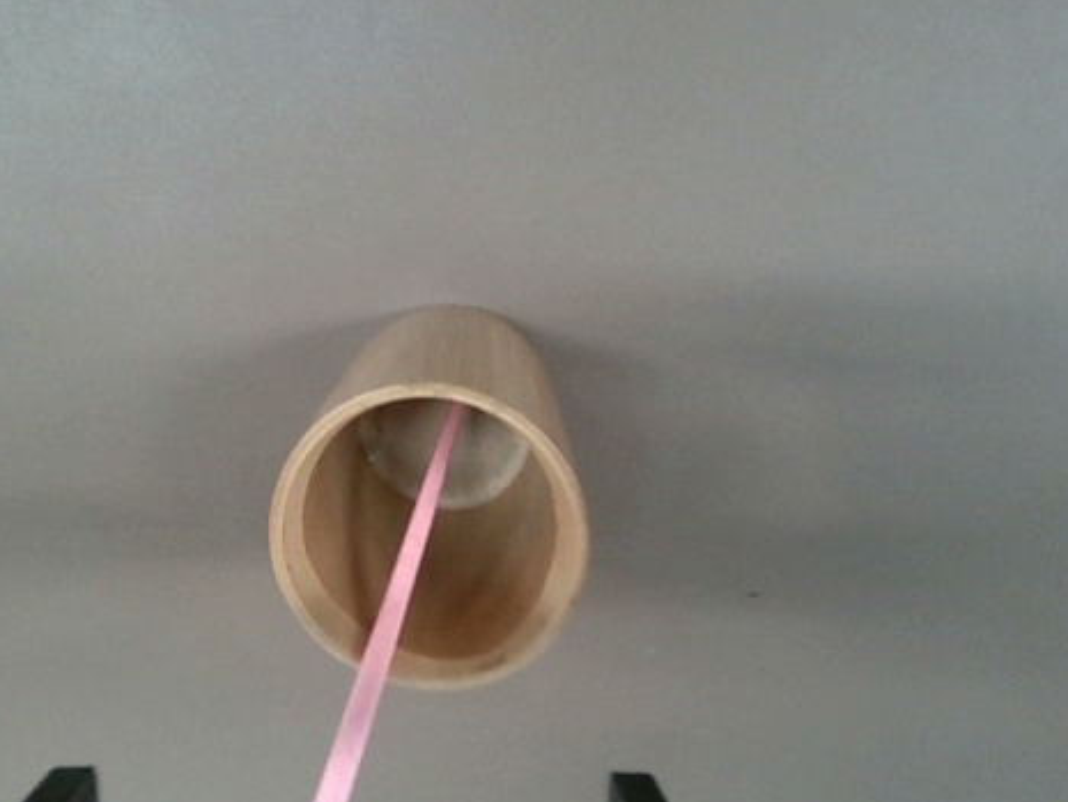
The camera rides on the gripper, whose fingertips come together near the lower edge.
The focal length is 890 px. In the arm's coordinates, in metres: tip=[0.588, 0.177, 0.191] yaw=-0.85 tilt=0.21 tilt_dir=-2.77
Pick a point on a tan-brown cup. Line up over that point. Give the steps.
Tan-brown cup: pixel (377, 463)
Spot straight below the gripper: (397, 612)
Gap right in the picture ≈ -0.016 m
Gap up in the picture ≈ 0.007 m
Picture right, in the arm's axes = (cos(yaw), sin(yaw)) = (cos(-0.85), sin(-0.85)) = (0.660, -0.751)
Picture up, in the arm's axes = (-sin(yaw), cos(yaw)) = (0.751, 0.660)
Move = gap right × picture right + gap up × picture up = -0.016 × (0.660, -0.751) + 0.007 × (0.751, 0.660) = (-0.005, 0.017) m
New position = tip + move = (0.588, 0.177) + (-0.005, 0.017) = (0.583, 0.194) m
Length of the move = √((-0.005)² + 0.017²) = 0.018 m
Lined up before moving (within 0.02 m)? 0.018 < 0.02, so yes
